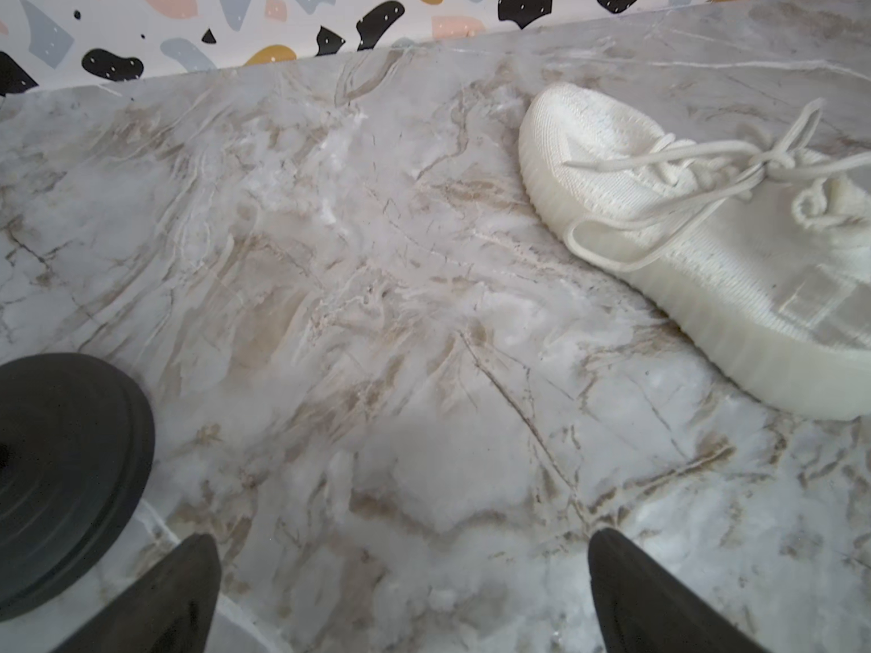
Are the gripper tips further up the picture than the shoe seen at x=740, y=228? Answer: No.
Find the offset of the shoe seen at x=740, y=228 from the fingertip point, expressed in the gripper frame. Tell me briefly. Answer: Roughly 6.3 inches right, 1.9 inches up and 4.7 inches forward.
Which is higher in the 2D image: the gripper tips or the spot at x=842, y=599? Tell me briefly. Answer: In the 2D image, the gripper tips appear higher than the spot at x=842, y=599.
